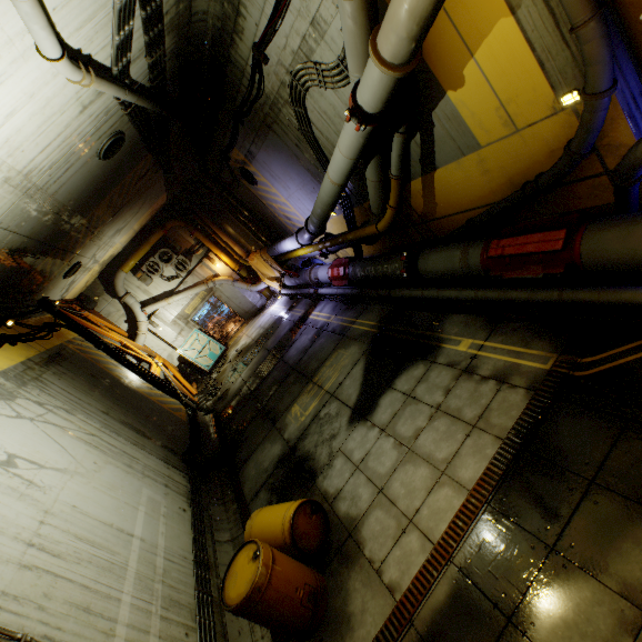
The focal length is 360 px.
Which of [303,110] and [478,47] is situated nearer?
[478,47]

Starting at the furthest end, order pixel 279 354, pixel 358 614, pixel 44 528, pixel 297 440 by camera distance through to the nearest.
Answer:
pixel 279 354
pixel 297 440
pixel 44 528
pixel 358 614

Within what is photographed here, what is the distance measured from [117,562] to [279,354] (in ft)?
27.3

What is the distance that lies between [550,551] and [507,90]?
550 centimetres

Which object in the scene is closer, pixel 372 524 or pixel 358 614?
pixel 358 614

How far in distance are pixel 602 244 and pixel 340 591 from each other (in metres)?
5.50

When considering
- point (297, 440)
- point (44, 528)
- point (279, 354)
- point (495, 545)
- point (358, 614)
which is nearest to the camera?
point (495, 545)

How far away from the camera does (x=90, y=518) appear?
5.14 metres

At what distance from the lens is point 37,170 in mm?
6793

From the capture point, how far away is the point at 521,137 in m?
5.23

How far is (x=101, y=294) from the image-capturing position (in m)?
18.0

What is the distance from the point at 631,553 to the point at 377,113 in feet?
18.4

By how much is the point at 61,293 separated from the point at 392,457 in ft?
49.8

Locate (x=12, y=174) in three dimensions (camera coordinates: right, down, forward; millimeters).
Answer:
(-5301, -2497, 6282)

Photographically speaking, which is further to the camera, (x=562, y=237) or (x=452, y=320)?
(x=452, y=320)

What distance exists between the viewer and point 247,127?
10.4 metres

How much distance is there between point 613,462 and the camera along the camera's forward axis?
11.0ft

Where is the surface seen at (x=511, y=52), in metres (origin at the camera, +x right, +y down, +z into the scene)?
(2.35, -3.29, 4.47)

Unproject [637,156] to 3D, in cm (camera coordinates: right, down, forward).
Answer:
(336, -174, 380)

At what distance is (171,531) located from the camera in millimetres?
6157

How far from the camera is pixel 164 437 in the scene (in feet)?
31.8

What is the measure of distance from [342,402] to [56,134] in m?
7.29

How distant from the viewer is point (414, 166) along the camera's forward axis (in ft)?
23.5
